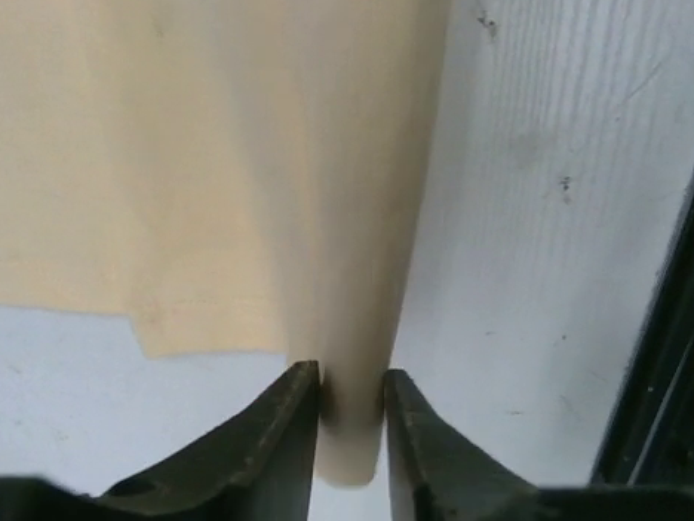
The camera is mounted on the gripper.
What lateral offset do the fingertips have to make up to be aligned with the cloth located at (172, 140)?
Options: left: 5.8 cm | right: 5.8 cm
left: 5.8 cm
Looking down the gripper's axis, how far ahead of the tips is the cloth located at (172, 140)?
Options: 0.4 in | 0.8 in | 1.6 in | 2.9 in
2.9 in
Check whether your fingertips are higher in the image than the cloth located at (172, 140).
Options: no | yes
no
